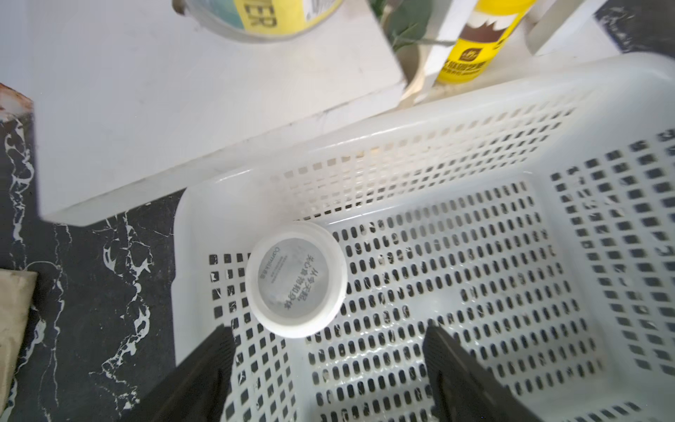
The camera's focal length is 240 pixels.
Looking through the wrist camera, the vertical separation between the gripper's forward line and the yellow bottle is 5.0 inches up.
For alignment with the basket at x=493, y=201, the direction of travel is right.
The approach-axis offset between the TCP and the yellow bottle is 6.2 inches.
The forward distance from the fingertips along the approach axis to the basket is 5.9 inches.
The lateral move that lines the hand up with the yellow bottle is 5.0 inches to the right.
